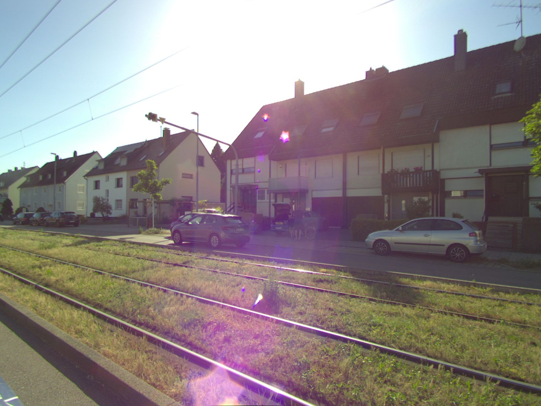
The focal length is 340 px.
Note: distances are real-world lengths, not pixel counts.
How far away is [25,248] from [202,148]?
102ft

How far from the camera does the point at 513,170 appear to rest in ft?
56.9

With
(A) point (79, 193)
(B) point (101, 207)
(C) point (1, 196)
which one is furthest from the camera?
(C) point (1, 196)

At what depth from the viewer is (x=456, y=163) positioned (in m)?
19.9

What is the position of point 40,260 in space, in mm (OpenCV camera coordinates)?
(-7068, 1713, 9959)

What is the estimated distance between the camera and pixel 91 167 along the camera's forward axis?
57239 mm

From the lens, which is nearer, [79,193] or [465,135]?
[465,135]

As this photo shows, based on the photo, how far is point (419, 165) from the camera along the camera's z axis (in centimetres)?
2124

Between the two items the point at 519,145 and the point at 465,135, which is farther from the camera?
the point at 519,145

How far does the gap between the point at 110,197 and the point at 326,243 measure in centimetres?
3698

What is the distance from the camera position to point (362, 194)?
23.3 meters

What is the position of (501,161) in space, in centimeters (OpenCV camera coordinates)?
(1229, -212, 1872)

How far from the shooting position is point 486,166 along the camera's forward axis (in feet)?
62.6

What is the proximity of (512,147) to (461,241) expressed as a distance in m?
10.6

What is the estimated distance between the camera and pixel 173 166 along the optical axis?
39.4 metres

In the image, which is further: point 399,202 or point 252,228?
point 399,202

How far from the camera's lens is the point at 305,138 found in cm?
2660

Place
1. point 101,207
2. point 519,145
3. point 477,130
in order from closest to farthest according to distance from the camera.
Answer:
1. point 477,130
2. point 519,145
3. point 101,207

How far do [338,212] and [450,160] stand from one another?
7671 mm

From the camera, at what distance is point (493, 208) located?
18.9 meters

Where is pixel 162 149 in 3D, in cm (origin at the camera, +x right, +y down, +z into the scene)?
(-1348, -651, 4145)

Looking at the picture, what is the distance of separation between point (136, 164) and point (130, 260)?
35.0m

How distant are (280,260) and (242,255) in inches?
72.4
